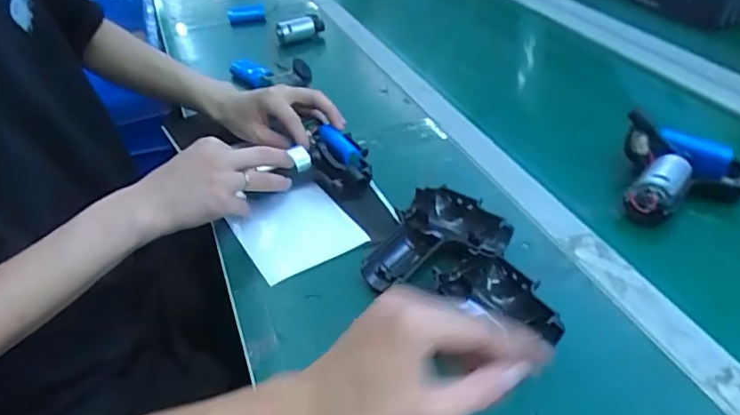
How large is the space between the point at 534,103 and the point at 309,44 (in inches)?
30.35

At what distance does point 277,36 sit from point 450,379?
0.783 m

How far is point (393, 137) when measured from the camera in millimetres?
710

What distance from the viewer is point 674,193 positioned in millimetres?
559

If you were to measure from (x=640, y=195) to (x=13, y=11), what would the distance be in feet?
2.032

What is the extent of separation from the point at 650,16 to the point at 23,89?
1.057 metres

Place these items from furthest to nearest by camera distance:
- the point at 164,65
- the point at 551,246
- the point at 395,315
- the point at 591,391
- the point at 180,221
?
1. the point at 164,65
2. the point at 551,246
3. the point at 180,221
4. the point at 591,391
5. the point at 395,315

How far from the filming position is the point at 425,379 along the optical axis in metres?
0.291

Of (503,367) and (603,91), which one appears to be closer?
(503,367)

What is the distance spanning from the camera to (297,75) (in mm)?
831

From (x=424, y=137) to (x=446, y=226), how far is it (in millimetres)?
177

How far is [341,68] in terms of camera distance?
0.918 m

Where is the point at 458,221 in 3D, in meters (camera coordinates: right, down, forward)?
(0.085, 0.014, 0.554)

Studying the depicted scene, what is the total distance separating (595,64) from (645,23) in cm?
16.4

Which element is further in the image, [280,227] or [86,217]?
[280,227]

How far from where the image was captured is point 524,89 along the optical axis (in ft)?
4.873

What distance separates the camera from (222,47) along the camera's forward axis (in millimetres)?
1078

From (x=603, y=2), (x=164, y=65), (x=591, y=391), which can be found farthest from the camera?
(x=603, y=2)

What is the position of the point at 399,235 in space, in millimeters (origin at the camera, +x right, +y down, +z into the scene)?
(27, 26, 526)

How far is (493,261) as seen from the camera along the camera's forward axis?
1.605ft

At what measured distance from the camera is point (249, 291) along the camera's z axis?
1.605 ft

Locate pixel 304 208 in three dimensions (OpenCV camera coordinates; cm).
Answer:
(-7.0, 0.1, 58.0)

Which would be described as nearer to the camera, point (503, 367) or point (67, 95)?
point (503, 367)
